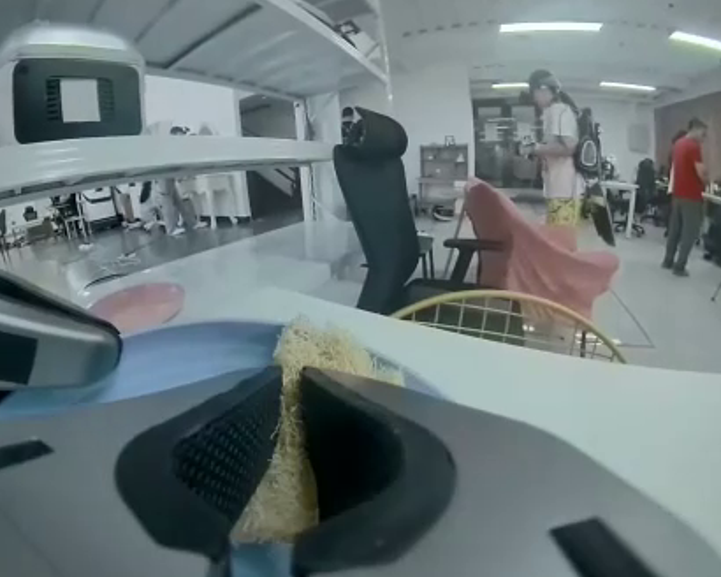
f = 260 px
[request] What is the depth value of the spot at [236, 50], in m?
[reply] roughly 0.627 metres
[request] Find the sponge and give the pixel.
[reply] [280, 444]
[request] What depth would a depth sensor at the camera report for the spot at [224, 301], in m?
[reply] roughly 0.621 metres
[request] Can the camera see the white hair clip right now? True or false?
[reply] false
